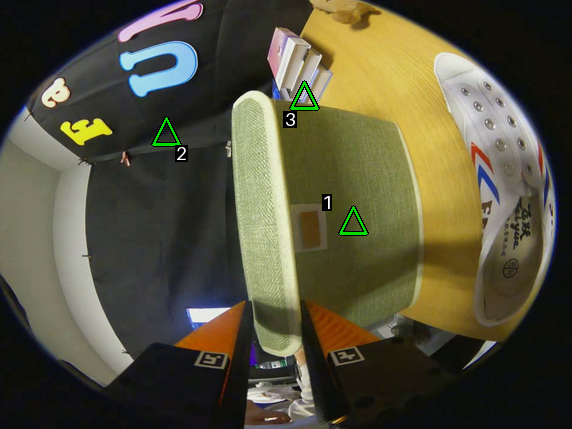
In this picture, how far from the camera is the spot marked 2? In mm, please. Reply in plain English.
The depth at the spot marked 2 is 870 mm.

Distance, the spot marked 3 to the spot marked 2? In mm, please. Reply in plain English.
The distance of the spot marked 3 from the spot marked 2 is about 903 mm.

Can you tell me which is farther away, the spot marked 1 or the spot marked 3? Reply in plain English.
Of the spot marked 1 and the spot marked 3, the more remote from the camera is the spot marked 3.

